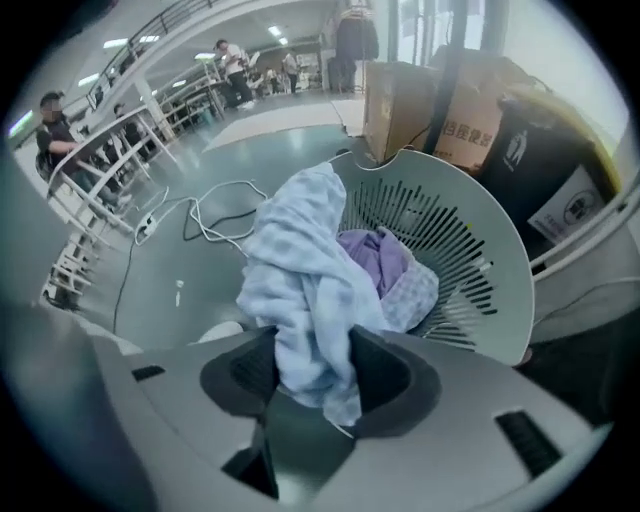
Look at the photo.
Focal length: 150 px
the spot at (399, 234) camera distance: 339 millimetres
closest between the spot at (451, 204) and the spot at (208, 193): the spot at (451, 204)
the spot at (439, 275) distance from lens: 290 millimetres
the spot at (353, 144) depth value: 780 millimetres
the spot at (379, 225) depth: 336 millimetres
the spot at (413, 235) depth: 322 millimetres
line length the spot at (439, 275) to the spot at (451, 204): 162 millimetres
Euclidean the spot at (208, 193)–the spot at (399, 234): 906 millimetres
